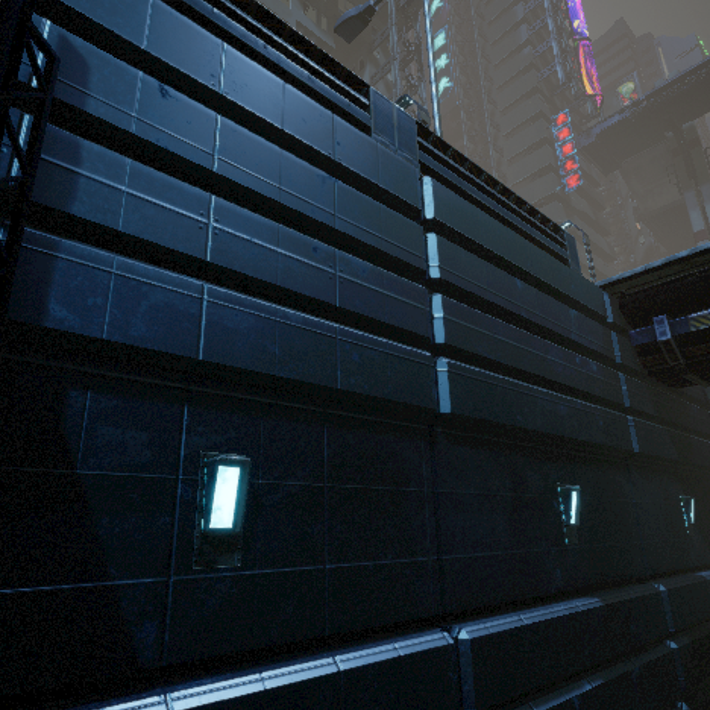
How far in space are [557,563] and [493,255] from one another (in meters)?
4.80

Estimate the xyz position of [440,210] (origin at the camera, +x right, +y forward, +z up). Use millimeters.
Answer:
(1221, 7185, 2095)

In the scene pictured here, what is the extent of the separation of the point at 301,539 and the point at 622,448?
7464mm

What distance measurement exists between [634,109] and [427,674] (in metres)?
52.8

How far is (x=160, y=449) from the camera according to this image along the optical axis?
12.3 ft

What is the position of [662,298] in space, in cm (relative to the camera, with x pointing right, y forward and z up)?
(645, 1064, 119)

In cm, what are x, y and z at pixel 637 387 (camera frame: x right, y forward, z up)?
(608, 1081, -72)

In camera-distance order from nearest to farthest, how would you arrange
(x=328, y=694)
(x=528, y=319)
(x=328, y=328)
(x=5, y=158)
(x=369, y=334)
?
(x=5, y=158)
(x=328, y=694)
(x=328, y=328)
(x=369, y=334)
(x=528, y=319)

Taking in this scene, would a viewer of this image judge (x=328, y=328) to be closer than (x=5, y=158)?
No

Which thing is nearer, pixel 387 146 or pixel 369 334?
pixel 369 334

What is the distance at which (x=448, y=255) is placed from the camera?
7001mm

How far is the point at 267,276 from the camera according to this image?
468 centimetres

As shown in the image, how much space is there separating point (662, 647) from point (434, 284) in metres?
7.54

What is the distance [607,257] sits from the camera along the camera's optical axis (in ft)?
165

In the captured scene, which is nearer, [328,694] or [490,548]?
[328,694]

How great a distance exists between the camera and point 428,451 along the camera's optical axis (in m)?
5.94

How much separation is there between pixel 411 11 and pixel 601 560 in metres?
39.5

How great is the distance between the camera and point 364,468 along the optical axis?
17.0ft

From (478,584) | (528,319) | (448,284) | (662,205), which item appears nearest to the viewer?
(478,584)

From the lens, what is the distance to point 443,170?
8258 millimetres

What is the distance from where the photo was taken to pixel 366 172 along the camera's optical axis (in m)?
6.20

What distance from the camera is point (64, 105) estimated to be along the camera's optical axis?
377 centimetres

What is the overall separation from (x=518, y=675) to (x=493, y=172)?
47.1 m
